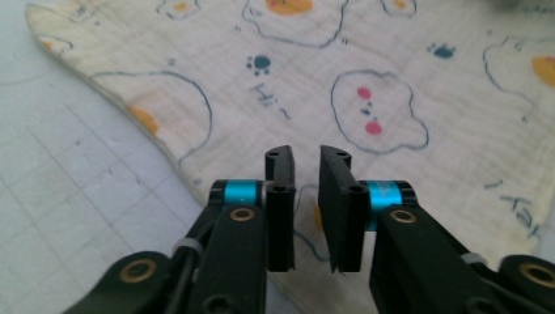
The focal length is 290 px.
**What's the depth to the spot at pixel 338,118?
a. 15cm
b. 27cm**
a.

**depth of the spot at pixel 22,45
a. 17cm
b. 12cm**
a.

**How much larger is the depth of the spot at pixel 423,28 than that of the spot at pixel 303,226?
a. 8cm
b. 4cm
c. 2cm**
a.

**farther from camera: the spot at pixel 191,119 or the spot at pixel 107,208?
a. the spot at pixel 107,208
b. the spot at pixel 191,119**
b.

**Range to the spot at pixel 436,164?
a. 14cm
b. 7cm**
a.

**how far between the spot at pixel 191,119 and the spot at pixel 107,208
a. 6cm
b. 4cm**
a.

